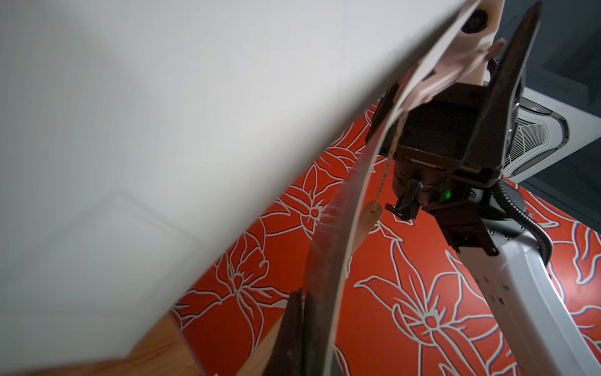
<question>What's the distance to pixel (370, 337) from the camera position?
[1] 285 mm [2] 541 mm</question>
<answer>2</answer>
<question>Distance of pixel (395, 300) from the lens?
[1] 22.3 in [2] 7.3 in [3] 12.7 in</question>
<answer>1</answer>
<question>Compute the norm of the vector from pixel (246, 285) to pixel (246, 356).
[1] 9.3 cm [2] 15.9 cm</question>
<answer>2</answer>
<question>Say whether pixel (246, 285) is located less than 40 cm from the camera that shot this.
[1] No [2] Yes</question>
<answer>1</answer>
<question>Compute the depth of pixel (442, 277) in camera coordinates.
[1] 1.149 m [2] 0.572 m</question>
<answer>2</answer>
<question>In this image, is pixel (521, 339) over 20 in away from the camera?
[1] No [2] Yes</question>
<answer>1</answer>
